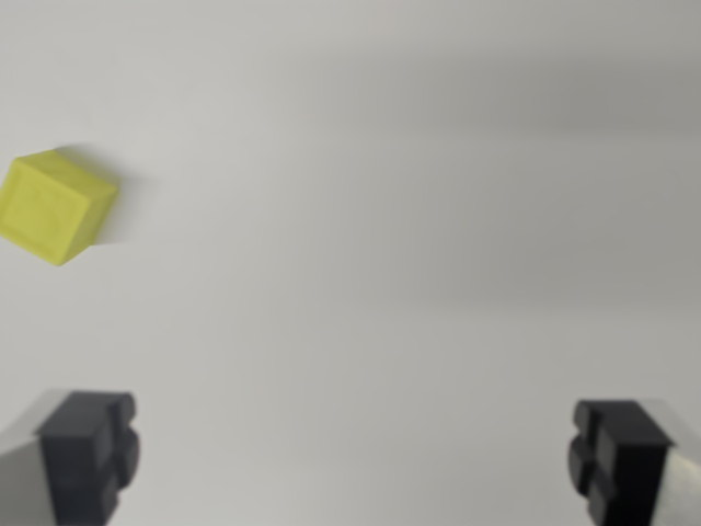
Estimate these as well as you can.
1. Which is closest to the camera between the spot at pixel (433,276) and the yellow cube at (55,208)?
the yellow cube at (55,208)
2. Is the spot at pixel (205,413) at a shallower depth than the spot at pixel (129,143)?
no
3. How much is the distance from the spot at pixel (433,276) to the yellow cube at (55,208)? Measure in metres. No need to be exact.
0.28 m
